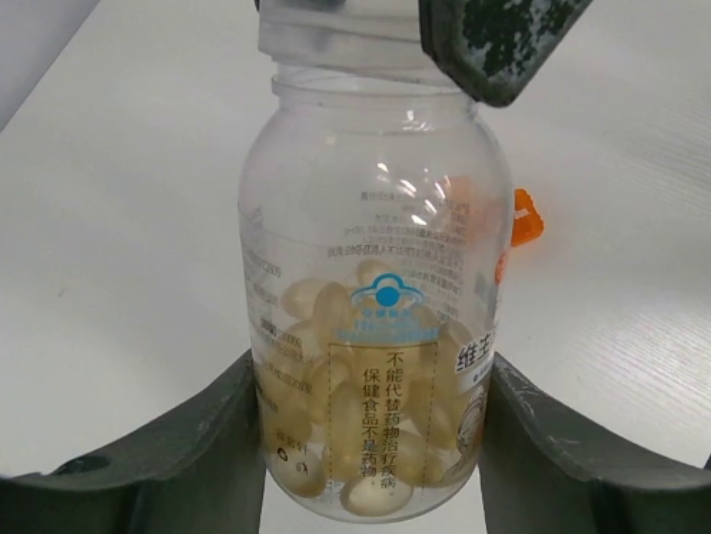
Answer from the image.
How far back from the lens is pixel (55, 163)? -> 56.5 cm
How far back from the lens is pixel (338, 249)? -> 8.9 cm
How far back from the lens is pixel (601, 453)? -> 7.6 cm
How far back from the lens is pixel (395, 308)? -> 9.1 cm
